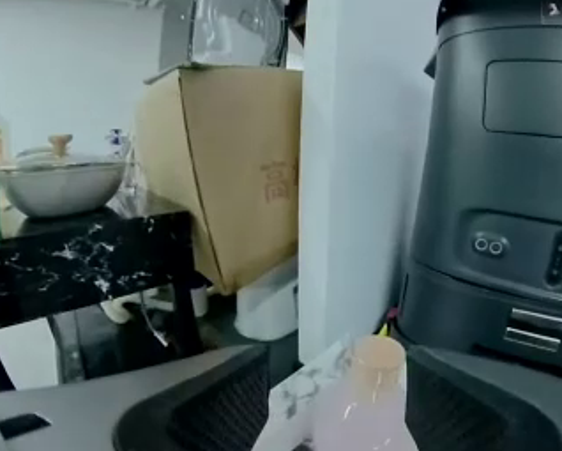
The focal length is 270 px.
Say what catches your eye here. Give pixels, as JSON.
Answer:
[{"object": "small pink bottle", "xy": [361, 443]}]

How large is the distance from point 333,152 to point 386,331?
0.48 metres

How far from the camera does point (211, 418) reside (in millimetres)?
69

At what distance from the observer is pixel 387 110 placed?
60.7cm

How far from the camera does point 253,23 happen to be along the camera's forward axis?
121.0 centimetres

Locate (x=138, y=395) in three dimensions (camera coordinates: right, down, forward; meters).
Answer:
(-0.035, 0.040, 0.057)

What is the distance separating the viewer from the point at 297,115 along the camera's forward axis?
58.6cm

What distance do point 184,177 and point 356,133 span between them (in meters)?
0.37

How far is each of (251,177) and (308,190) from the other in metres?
0.12

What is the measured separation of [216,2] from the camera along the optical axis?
1.07m

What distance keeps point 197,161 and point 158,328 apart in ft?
2.36

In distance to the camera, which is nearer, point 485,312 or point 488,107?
point 488,107

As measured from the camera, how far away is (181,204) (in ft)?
1.99

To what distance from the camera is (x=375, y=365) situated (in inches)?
5.74

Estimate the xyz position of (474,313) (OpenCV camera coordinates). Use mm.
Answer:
(346, 170, 398)

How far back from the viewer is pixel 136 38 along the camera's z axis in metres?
2.43

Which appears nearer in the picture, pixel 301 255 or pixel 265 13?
pixel 301 255

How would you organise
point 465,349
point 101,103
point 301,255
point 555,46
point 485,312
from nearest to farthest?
point 555,46 → point 485,312 → point 465,349 → point 301,255 → point 101,103
